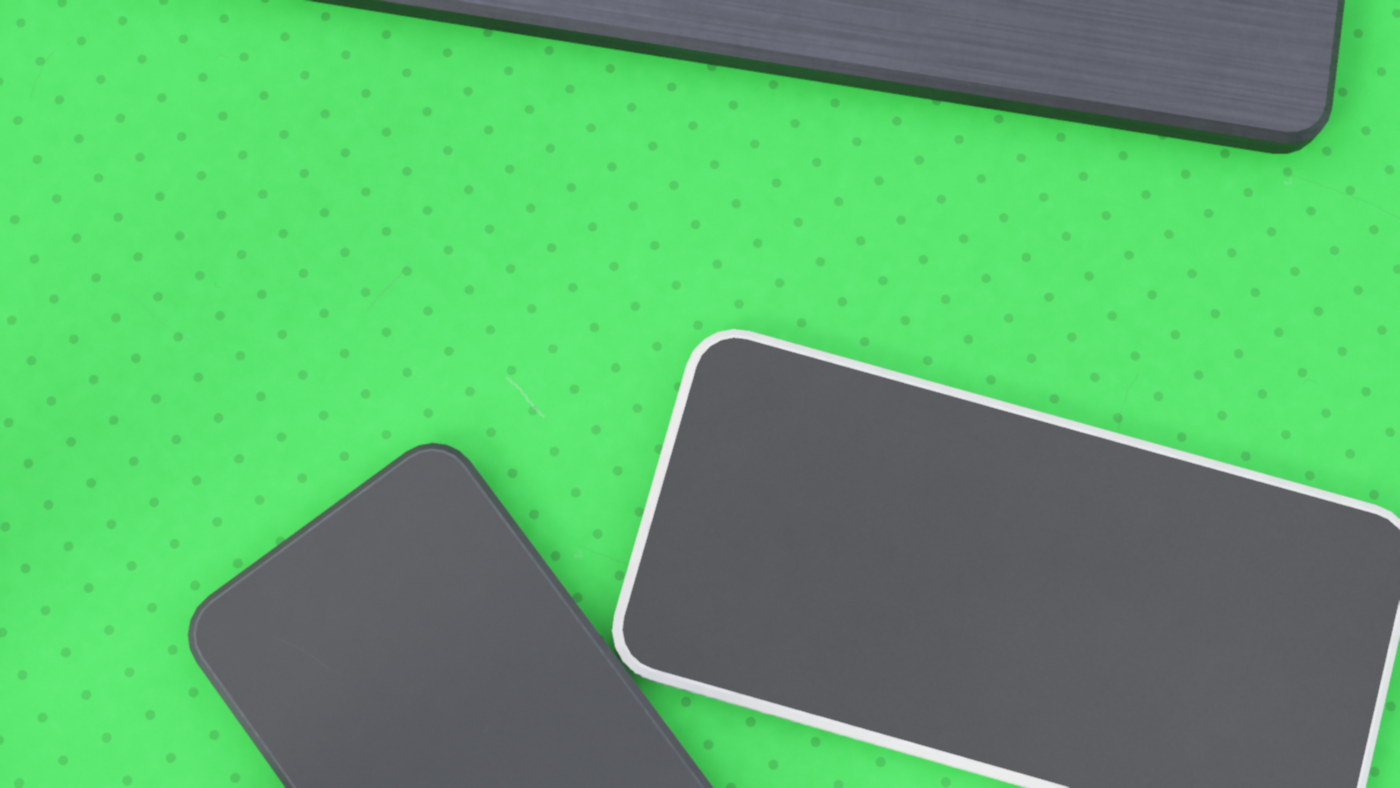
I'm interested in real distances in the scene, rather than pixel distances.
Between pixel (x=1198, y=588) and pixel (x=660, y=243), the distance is 133 millimetres.
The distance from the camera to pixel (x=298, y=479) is 482 millimetres.
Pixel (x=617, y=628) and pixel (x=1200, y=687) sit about 119 millimetres from each other.
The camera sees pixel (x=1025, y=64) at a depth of 488 millimetres.
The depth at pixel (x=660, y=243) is 492 millimetres.
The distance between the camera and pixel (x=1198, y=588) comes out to 471 millimetres.
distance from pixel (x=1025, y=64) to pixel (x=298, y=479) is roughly 176 millimetres
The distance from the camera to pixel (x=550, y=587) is 470 millimetres.
